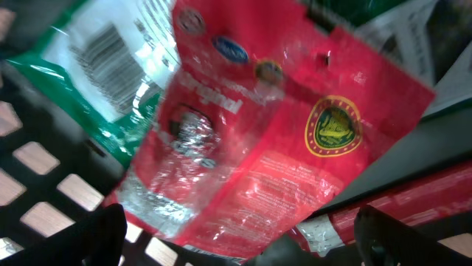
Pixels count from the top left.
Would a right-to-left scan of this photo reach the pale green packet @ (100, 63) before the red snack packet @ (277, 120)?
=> no
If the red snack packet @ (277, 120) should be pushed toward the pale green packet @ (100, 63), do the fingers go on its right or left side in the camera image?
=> right
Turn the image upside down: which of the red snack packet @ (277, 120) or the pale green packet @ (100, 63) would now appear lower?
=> the pale green packet
